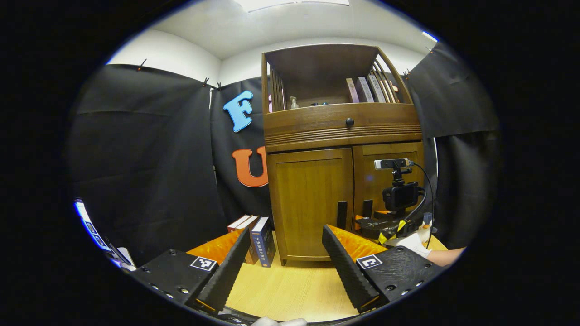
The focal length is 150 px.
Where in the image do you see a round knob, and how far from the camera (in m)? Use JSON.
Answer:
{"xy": [349, 122], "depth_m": 0.383}

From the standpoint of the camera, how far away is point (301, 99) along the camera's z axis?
0.79 meters

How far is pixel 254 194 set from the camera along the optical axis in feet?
3.14

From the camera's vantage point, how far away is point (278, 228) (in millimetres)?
482

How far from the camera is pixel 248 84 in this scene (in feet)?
3.05

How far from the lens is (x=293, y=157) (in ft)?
1.44

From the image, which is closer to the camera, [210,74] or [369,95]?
[369,95]

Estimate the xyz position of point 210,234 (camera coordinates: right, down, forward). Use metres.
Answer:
(-0.532, 0.532, 0.783)

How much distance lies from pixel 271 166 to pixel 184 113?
0.81 meters

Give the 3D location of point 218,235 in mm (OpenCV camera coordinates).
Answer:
(-493, 562, 837)

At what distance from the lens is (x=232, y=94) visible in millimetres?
953

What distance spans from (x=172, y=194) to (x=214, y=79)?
138.1cm

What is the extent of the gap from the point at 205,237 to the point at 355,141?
1046 mm

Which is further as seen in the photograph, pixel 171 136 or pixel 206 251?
pixel 171 136

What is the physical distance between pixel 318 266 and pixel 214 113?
1.27 meters

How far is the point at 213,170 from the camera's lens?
0.92 m

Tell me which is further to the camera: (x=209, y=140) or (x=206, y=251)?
(x=209, y=140)

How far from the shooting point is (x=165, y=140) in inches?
24.45

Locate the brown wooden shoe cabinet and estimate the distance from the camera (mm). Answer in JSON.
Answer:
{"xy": [316, 135], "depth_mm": 420}
